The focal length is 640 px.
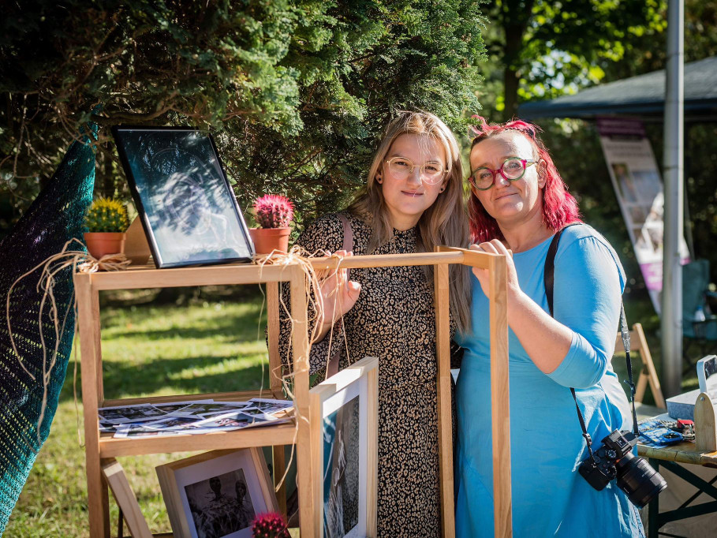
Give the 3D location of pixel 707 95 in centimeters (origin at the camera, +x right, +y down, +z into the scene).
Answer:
(347, -173, 649)

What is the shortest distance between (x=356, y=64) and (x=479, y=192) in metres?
0.61

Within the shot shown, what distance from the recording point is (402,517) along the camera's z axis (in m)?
2.01

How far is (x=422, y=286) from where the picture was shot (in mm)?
2127

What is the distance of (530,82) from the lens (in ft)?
30.4

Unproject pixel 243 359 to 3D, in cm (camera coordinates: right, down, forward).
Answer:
(-138, 108, 767)

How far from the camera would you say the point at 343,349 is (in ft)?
6.94

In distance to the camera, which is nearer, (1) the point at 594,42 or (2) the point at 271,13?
(2) the point at 271,13

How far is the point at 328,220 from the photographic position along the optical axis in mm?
2108

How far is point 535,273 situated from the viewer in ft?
6.84

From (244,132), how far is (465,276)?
88 cm

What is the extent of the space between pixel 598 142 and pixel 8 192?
997 centimetres

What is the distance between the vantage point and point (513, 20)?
309 inches

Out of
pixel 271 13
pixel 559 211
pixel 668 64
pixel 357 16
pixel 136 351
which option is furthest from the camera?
pixel 136 351

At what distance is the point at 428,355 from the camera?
2087 mm

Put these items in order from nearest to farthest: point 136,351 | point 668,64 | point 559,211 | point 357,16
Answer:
point 357,16 → point 559,211 → point 668,64 → point 136,351

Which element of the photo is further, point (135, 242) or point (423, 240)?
point (423, 240)

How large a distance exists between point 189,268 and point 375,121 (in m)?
1.09

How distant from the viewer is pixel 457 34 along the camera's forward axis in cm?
216

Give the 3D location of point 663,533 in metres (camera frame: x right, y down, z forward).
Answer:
(1.38, 1.19, 2.93)

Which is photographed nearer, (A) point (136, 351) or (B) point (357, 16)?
(B) point (357, 16)

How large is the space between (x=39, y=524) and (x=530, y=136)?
11.0 ft

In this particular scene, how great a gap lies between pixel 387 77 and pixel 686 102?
18.3ft
